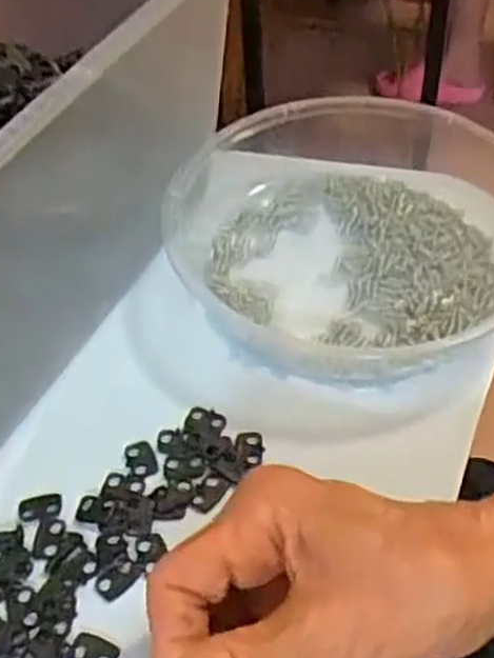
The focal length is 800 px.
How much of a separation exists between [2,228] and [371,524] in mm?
237

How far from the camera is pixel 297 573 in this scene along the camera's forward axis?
9.42 inches

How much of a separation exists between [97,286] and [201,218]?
71mm

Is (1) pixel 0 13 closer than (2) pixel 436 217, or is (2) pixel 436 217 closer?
(2) pixel 436 217

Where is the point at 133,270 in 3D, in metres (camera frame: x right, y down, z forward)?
(-0.058, -0.030, 0.410)

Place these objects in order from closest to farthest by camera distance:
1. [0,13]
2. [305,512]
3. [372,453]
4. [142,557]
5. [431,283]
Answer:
1. [305,512]
2. [142,557]
3. [372,453]
4. [431,283]
5. [0,13]

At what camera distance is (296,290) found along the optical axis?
414 millimetres

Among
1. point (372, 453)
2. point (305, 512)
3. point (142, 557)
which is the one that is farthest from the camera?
point (372, 453)

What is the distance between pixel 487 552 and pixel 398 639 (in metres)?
0.037

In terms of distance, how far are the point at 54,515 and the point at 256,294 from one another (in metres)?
0.149

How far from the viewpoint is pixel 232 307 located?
403mm

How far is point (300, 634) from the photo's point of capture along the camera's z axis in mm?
227

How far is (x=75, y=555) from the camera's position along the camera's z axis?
32.3 cm

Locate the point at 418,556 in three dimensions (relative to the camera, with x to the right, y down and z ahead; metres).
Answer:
(0.051, 0.068, 0.234)

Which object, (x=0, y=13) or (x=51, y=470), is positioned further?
(x=0, y=13)

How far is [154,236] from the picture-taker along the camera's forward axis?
411mm

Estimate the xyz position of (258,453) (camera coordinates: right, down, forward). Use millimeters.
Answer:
(5, 55, 353)

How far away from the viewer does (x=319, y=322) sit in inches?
15.77

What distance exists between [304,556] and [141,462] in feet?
0.425

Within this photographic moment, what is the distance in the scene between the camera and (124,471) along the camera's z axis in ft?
1.150

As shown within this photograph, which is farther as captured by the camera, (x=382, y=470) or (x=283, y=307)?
(x=283, y=307)

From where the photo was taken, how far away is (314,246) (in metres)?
0.436

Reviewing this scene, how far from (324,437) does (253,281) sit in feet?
0.332
